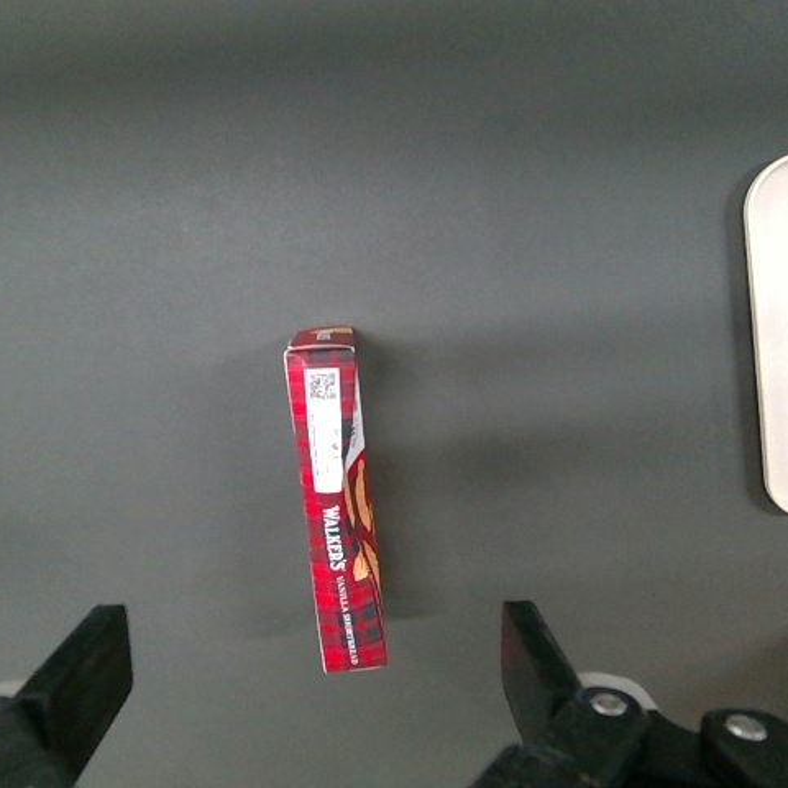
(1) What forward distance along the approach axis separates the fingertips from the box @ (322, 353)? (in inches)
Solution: 8.4 in.
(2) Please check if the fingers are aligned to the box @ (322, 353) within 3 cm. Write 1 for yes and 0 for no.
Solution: 0
